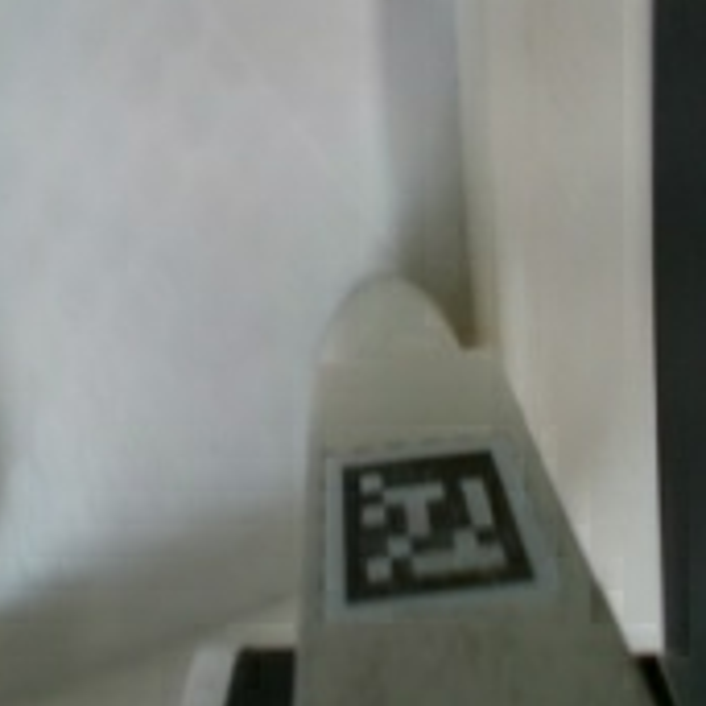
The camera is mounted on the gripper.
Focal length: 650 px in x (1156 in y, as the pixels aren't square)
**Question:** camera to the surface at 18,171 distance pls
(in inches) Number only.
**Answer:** 5.0

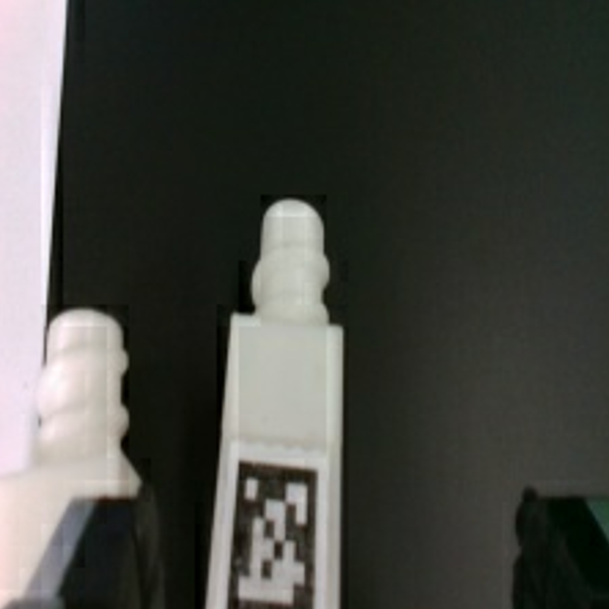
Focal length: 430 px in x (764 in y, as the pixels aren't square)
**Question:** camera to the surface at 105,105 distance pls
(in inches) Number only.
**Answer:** 6.7

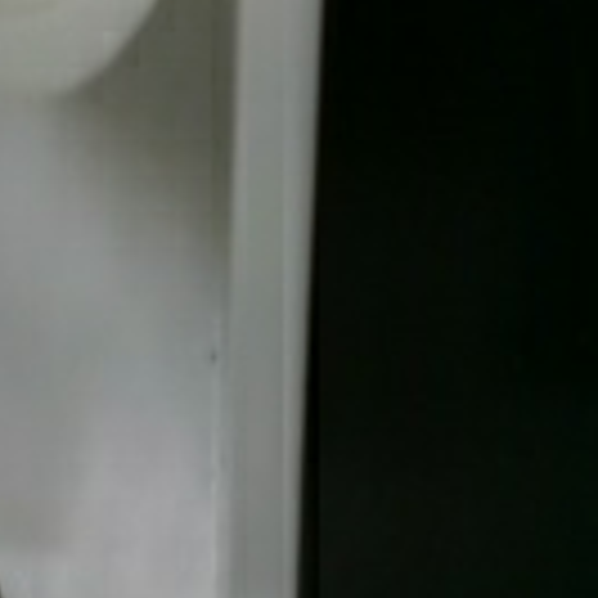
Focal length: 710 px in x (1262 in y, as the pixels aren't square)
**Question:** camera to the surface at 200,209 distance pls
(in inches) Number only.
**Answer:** 3.5

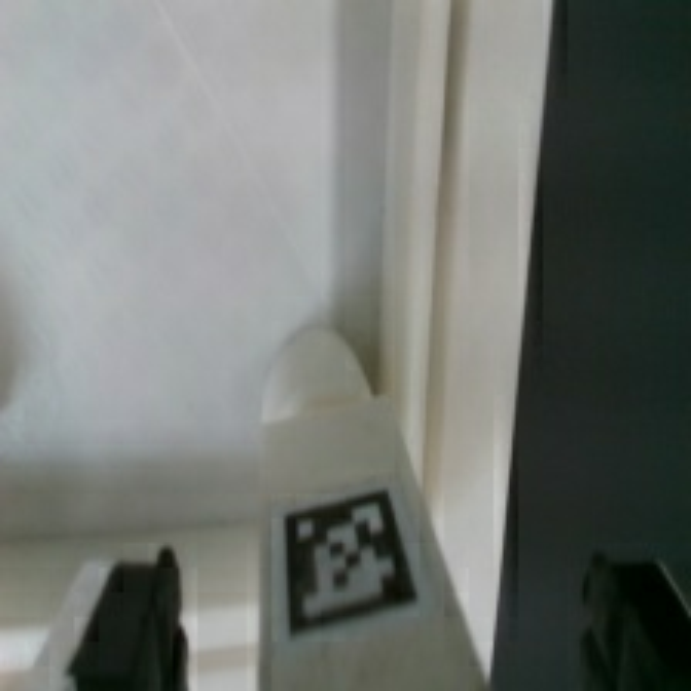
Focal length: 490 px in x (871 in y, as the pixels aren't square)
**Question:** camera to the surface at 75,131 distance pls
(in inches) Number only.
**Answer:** 4.7

